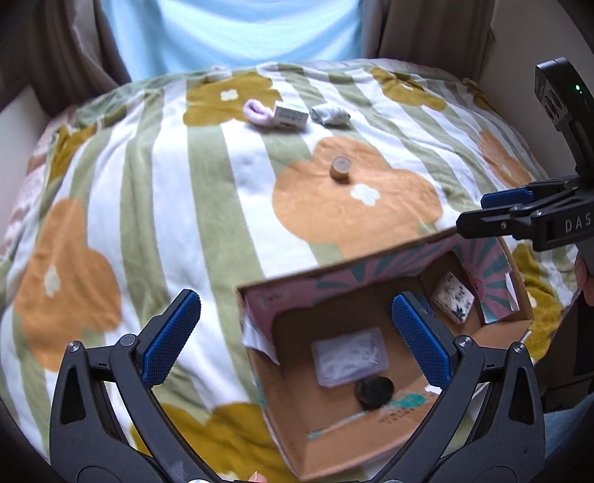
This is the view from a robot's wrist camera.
> Identify the one closer to the camera: the blanket at column 185, row 193 or the pink sock at column 256, row 111.
The blanket.
> How far away does the grey sock at column 330, row 114 sit from the point where this was shot?
0.430 m.
> Compared to the open cardboard box at column 371, row 271, how much farther from the lens is the small tan cylinder at column 341, row 168?
0.141 m.
> What is the distance between the camera and the white patterned box at column 452, row 301?
0.241 m.
> Does pixel column 303, row 400 lie farther from the camera than the white carton at column 291, row 117?
Nope.
